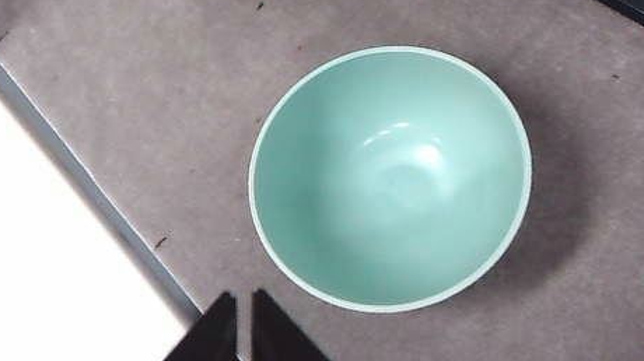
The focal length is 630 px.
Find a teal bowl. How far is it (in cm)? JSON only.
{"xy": [389, 172], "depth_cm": 32.7}
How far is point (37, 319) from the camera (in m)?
0.386
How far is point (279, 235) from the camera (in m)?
0.301
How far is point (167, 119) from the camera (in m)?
0.395
